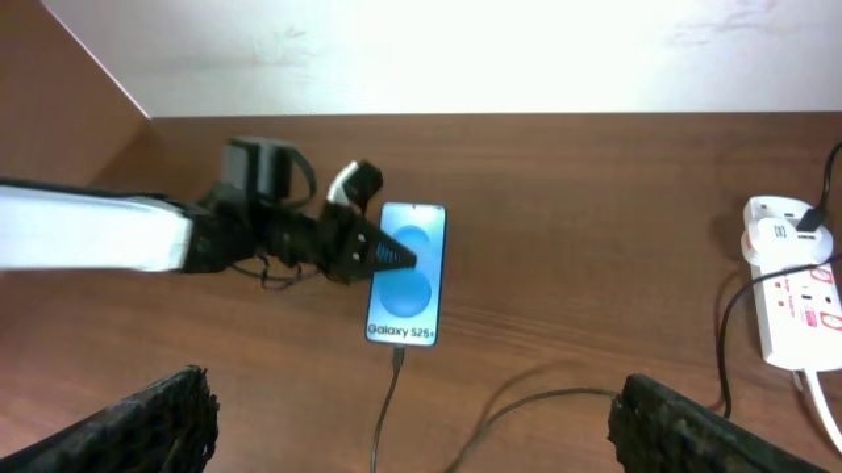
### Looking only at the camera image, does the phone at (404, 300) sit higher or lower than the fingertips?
higher

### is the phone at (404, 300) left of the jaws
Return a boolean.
true

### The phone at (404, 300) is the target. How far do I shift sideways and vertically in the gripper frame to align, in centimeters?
1.6 cm to the left, 18.6 cm down

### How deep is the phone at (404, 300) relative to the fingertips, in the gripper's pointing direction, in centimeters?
32.2 cm

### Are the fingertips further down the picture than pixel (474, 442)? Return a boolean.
false

